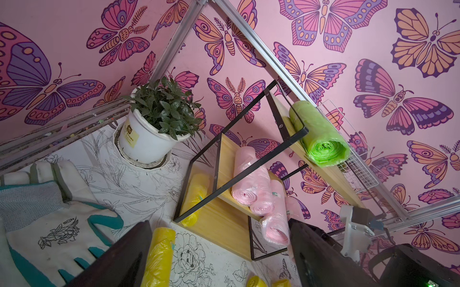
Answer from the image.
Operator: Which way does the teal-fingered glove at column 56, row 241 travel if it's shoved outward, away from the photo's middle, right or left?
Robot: left
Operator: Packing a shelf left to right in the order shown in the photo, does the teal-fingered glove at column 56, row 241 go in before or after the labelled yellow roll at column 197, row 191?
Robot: before
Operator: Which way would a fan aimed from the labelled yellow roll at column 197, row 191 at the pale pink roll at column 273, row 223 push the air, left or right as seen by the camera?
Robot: right
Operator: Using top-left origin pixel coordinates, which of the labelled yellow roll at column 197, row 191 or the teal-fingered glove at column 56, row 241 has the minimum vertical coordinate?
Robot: the labelled yellow roll
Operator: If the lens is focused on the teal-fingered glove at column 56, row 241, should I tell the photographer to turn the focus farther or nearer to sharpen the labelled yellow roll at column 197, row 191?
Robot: farther
